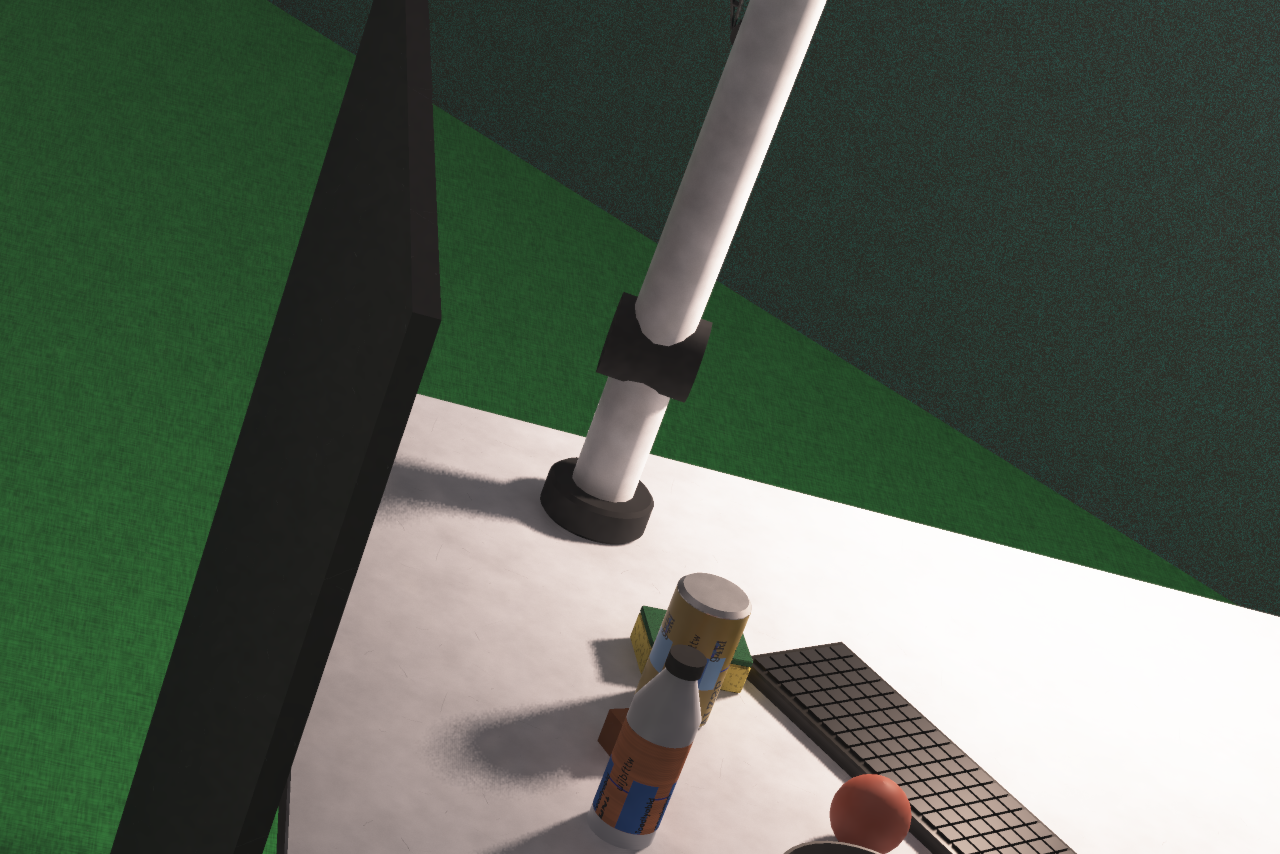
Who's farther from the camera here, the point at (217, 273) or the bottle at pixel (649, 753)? point at (217, 273)
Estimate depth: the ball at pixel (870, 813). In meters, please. 2.46
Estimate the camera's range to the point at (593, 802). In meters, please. 2.41
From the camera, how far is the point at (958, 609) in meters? 2.94
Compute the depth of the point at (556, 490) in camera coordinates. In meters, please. 2.82
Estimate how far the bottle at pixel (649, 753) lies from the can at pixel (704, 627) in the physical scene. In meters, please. 0.20
